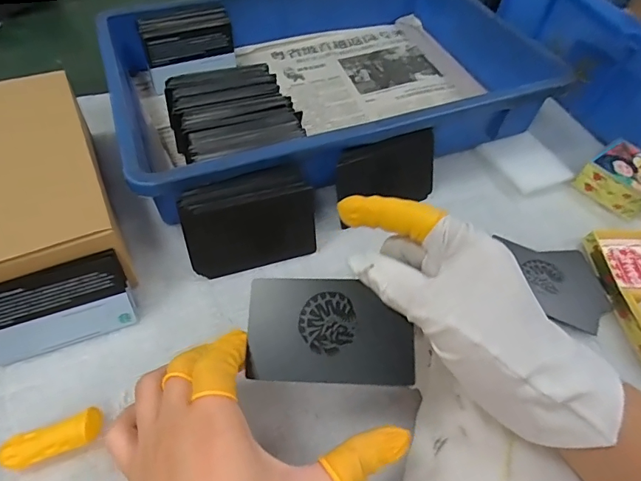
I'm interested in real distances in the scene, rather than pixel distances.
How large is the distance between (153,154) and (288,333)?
223 millimetres

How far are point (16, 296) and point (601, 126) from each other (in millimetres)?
513

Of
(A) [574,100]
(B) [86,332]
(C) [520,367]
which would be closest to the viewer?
(C) [520,367]

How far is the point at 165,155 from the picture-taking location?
0.37 meters

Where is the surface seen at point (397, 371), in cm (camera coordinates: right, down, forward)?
(3.8, 6.5, 22.2)

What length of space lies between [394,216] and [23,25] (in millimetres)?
518

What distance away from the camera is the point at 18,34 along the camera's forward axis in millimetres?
485

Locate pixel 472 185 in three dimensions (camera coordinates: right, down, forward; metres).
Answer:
(0.133, -0.048, 0.401)

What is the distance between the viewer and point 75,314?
0.27m

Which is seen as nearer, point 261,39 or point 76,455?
point 76,455

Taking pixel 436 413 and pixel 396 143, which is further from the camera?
pixel 396 143

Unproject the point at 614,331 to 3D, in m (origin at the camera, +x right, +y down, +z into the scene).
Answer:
(0.206, 0.064, 0.326)

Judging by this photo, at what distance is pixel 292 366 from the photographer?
0.23m

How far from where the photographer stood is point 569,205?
1.308ft

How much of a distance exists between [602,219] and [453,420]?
9.21 inches

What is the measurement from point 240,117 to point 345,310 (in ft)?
0.62

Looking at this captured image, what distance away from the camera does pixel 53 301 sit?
0.26 meters

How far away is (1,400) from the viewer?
0.26 metres

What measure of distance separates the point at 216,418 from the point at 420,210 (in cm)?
13.8

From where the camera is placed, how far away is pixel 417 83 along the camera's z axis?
18.16 inches

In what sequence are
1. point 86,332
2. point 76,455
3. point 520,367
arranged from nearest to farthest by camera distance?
point 520,367, point 76,455, point 86,332

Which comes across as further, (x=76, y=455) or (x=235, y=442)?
(x=76, y=455)

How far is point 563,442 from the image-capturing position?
0.715 feet
